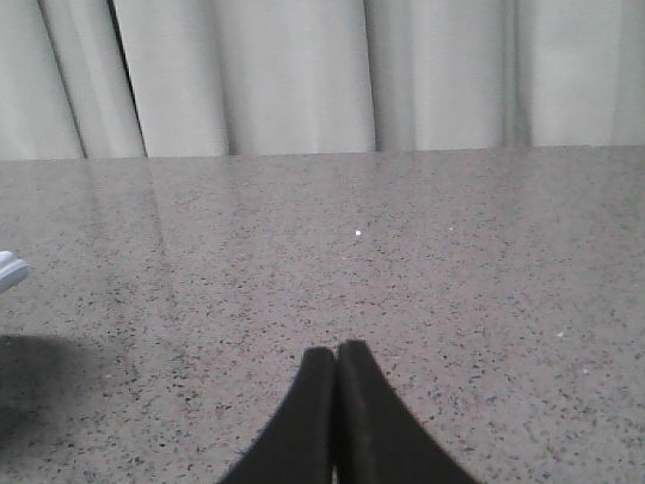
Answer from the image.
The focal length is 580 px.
depth from camera for point (99, 134)
Its depth is about 67.9 cm.
depth from camera for point (345, 75)
It's about 60.6 cm away.
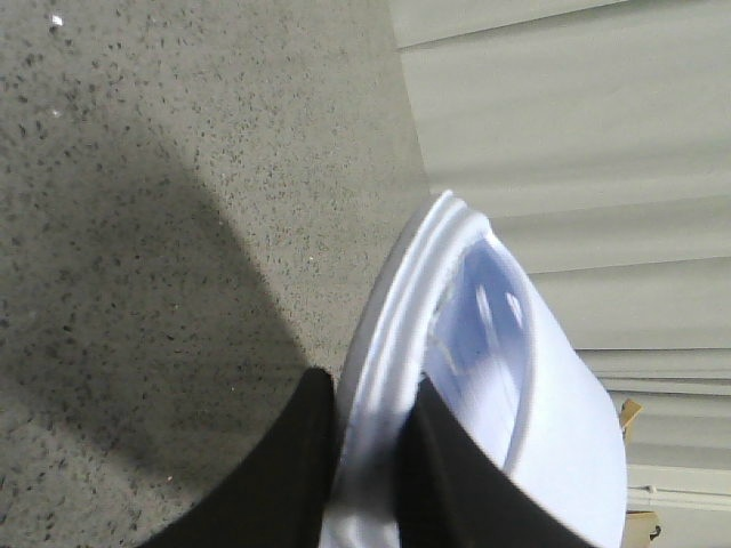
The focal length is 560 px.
depth from camera for point (119, 405)
Its depth is about 18.6 cm.
depth from camera for point (556, 169)
It's about 67.3 cm away.
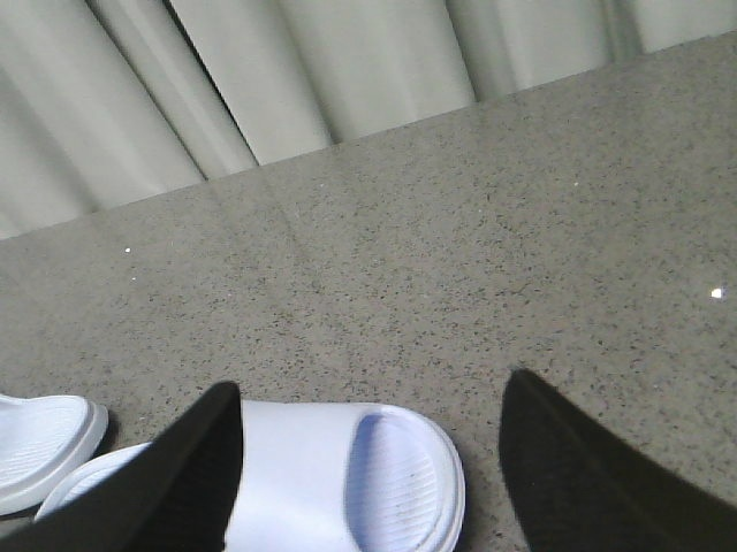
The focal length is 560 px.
depth from camera for point (661, 476)
Its depth is about 7.6 cm.
depth from camera for point (271, 39)
It's about 58.7 cm away.
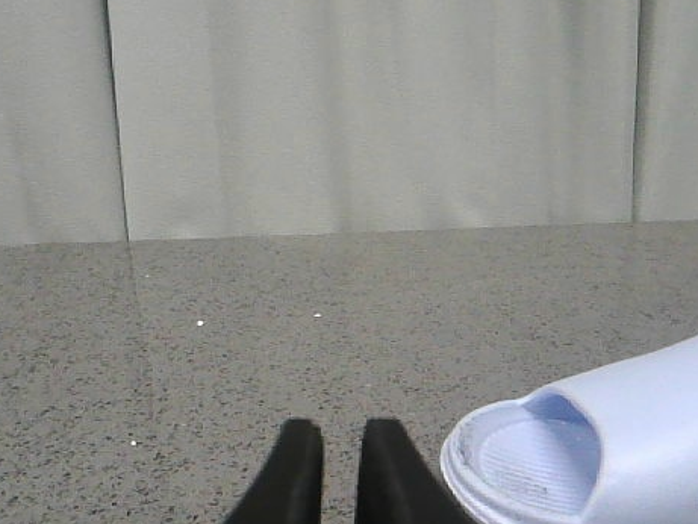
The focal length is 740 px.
depth from camera for point (345, 317)
Its depth is about 46.2 cm.
depth from camera for point (252, 411)
It's about 35.4 cm away.
